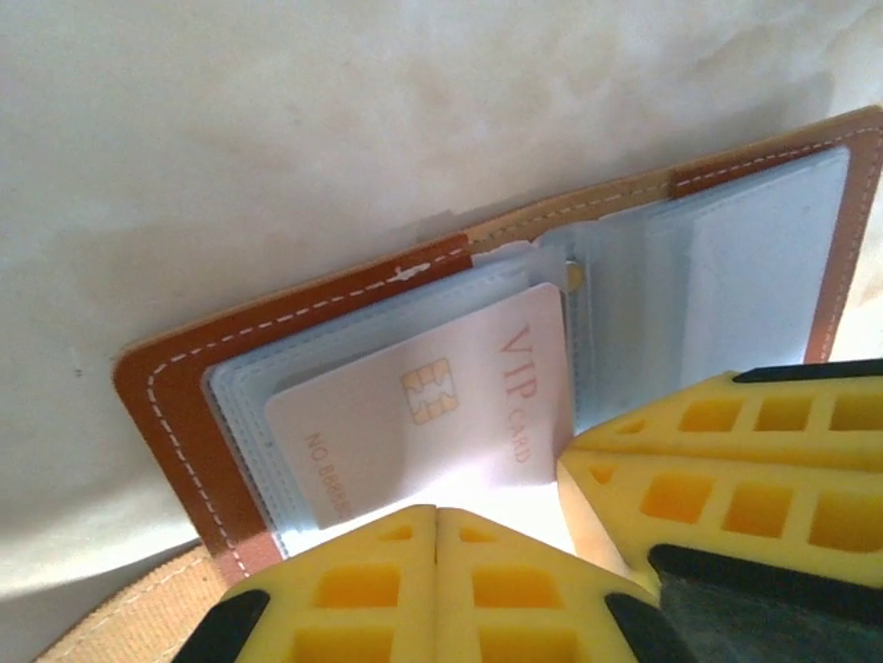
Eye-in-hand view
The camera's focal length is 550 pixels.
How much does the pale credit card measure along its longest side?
Around 54 mm long.

